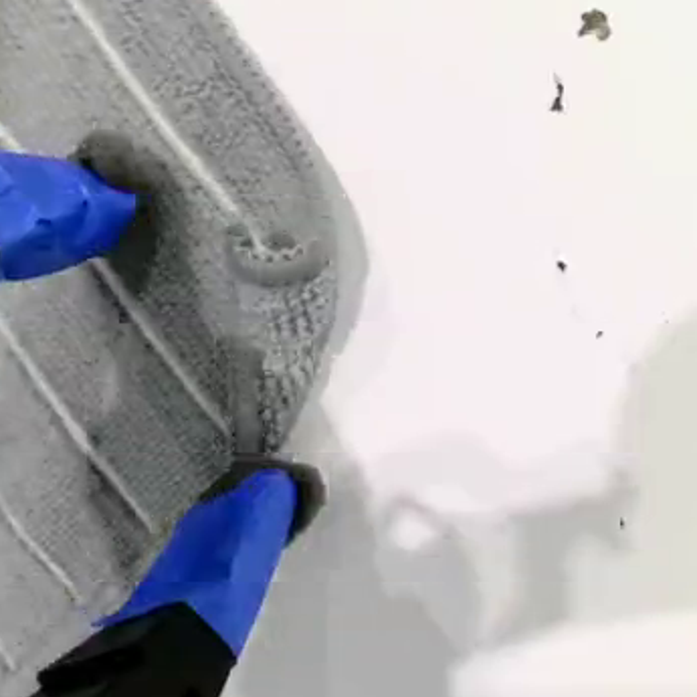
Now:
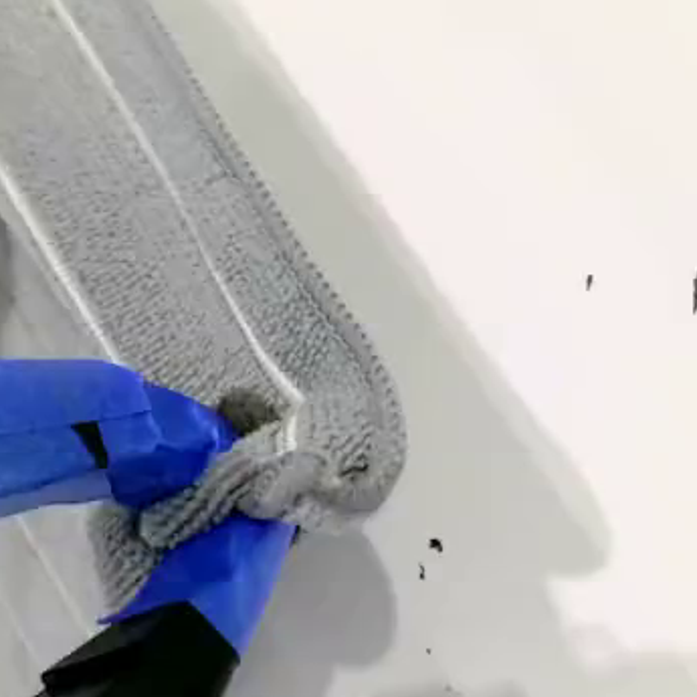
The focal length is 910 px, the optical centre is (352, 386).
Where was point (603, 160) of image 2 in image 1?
out of view
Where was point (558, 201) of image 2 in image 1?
out of view
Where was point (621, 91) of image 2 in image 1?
out of view
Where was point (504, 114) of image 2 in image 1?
out of view
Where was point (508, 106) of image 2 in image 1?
out of view
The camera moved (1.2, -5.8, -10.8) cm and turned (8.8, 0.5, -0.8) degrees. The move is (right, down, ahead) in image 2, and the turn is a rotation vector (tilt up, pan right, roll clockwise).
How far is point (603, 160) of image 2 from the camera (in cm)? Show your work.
In image 1: out of view, so can't triangulate
Depth ≈ 19.0 cm
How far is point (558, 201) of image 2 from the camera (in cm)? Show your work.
In image 1: out of view, so can't triangulate
Depth ≈ 19.6 cm
